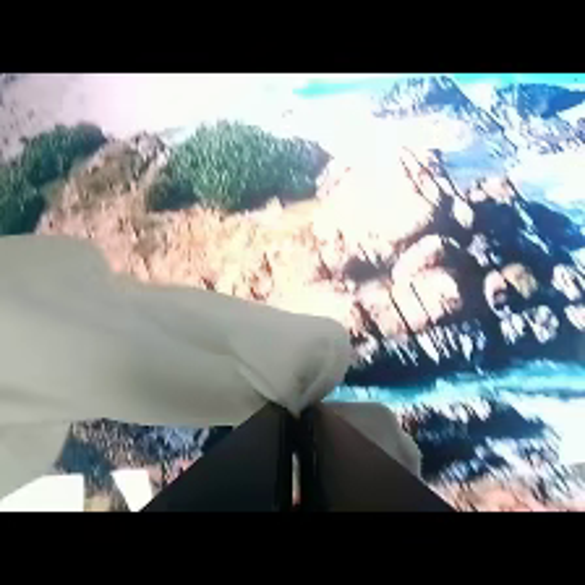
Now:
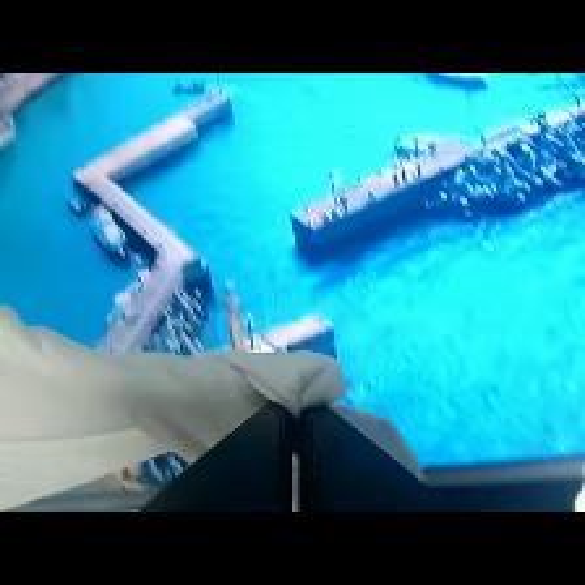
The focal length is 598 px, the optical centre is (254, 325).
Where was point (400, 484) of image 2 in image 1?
on the gripper
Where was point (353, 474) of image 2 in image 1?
on the gripper
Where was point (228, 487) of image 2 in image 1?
on the gripper
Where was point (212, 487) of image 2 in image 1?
on the gripper
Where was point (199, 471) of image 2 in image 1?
on the gripper
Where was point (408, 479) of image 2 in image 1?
on the gripper
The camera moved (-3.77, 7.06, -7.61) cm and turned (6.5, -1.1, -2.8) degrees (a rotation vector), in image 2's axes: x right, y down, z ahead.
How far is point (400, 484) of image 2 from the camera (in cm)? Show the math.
Same point in image 1: it moves with the camera, so can't triangulate
Depth ≈ 10.8 cm
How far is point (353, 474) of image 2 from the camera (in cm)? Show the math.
Same point in image 1: it moves with the camera, so can't triangulate
Depth ≈ 11.3 cm
